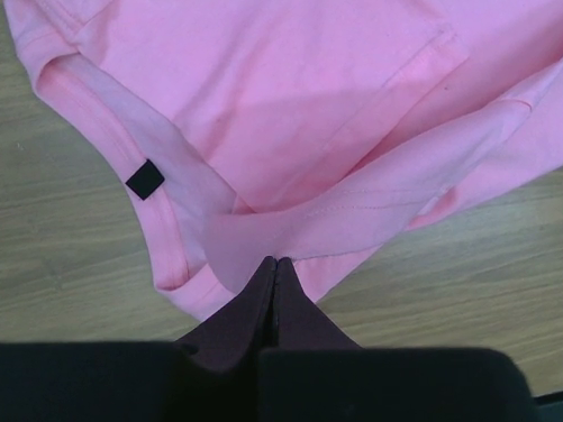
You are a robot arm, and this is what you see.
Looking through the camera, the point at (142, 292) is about 29.4 centimetres away.
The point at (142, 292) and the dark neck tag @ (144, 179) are 7.8 centimetres apart.
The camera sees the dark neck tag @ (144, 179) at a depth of 27.2 centimetres.
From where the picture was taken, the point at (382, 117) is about 27.9 centimetres away.
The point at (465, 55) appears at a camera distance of 27.4 centimetres.
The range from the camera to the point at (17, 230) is 28.0 centimetres.
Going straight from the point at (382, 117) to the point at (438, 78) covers 4.4 centimetres.
